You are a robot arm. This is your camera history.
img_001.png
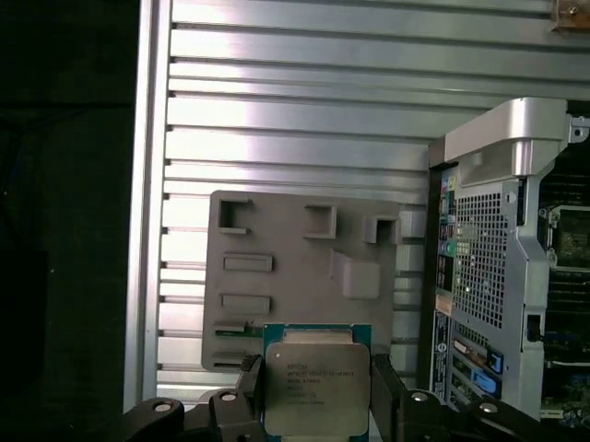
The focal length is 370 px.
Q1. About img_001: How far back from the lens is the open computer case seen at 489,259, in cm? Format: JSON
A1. {"result_cm": 31.3}

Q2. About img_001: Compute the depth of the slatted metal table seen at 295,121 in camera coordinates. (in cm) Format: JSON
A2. {"result_cm": 42.4}

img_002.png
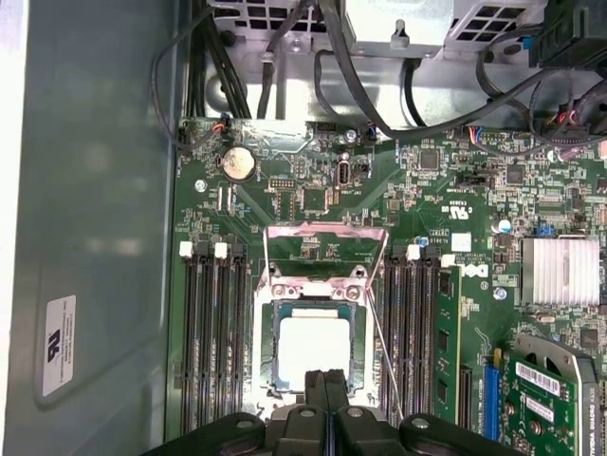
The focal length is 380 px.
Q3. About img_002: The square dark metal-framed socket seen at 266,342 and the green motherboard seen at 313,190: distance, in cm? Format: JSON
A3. {"result_cm": 10.1}

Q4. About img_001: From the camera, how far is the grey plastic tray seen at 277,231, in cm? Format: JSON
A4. {"result_cm": 41.8}

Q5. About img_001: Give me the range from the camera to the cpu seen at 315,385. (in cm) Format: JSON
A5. {"result_cm": 14.9}

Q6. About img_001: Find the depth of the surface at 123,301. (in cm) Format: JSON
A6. {"result_cm": 121.2}

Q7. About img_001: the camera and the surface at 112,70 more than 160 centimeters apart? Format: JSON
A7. {"result": false}

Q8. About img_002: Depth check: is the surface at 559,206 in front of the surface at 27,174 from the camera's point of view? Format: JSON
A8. {"result": false}

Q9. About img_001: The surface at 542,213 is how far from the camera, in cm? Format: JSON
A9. {"result_cm": 41.4}

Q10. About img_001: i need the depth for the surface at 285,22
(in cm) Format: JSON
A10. {"result_cm": 42.3}

